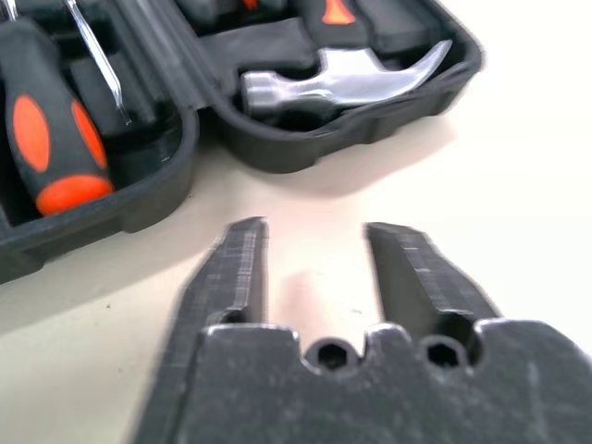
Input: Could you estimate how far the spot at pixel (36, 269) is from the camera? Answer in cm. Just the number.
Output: 11.2
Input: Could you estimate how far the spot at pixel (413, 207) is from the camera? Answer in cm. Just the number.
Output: 16.1
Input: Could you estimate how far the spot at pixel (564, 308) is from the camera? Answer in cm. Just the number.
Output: 14.8
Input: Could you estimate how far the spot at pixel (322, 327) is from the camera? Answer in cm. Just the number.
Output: 12.6
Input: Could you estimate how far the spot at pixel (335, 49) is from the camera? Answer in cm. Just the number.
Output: 16.5
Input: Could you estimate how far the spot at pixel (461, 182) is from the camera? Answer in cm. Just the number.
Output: 17.3
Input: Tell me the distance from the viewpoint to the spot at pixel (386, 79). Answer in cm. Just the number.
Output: 15.8
